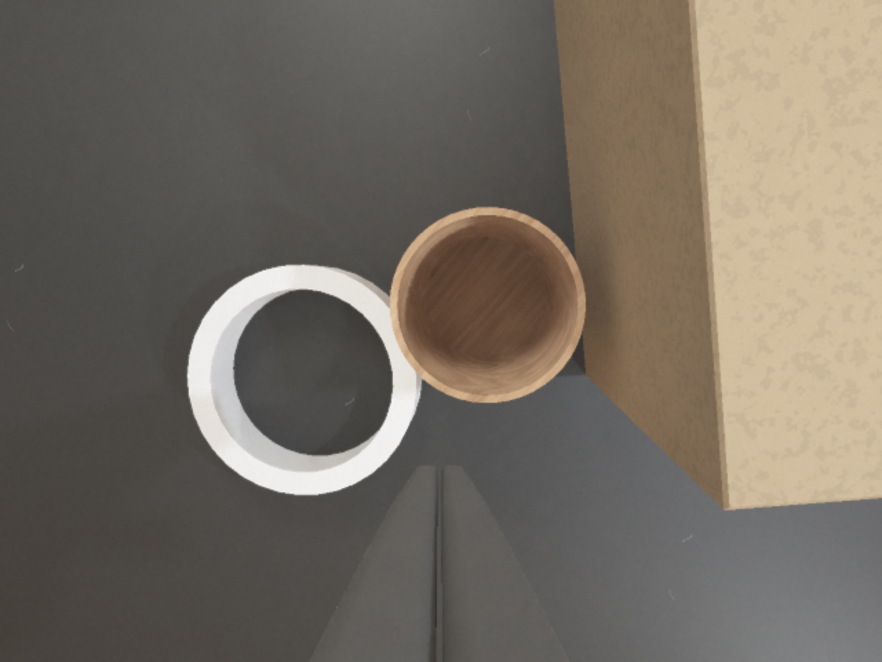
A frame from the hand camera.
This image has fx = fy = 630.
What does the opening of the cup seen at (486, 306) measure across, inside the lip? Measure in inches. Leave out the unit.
2

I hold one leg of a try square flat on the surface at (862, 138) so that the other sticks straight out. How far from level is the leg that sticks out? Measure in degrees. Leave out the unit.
90

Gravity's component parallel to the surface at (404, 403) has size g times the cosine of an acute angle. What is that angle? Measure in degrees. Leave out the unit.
90

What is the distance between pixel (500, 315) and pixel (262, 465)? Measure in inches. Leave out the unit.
5

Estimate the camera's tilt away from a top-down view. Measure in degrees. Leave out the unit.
6

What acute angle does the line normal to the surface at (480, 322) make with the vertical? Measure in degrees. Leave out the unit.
0

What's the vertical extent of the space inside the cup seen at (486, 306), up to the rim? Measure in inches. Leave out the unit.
3

